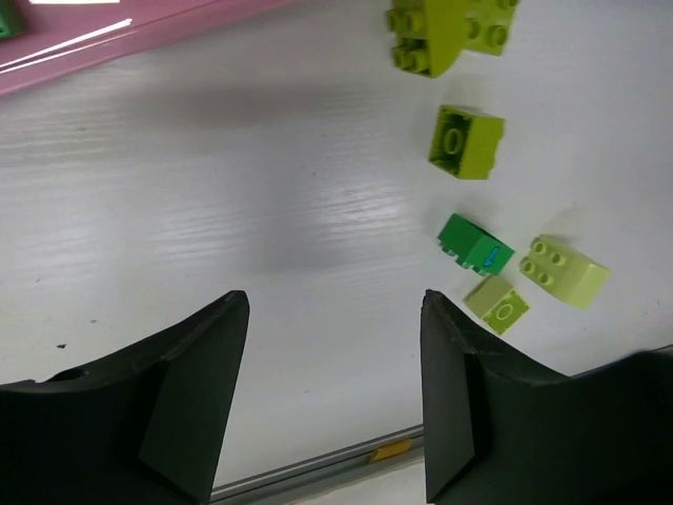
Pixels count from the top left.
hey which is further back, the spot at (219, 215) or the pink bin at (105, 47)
The spot at (219, 215).
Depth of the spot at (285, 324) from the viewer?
About 26.0 cm.
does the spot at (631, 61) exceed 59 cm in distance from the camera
Nope.
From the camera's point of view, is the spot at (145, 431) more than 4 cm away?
Yep.
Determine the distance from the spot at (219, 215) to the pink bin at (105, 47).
About 8.5 cm.
